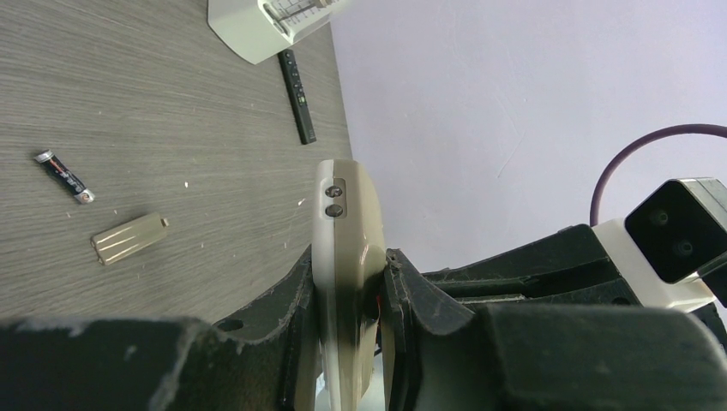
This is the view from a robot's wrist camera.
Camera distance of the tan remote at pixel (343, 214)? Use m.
around 0.109 m

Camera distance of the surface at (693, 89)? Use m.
around 0.685 m

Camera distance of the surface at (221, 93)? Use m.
around 0.431 m

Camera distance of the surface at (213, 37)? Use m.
around 0.430 m

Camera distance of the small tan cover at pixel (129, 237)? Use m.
around 0.294 m

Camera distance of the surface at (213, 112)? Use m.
around 0.414 m

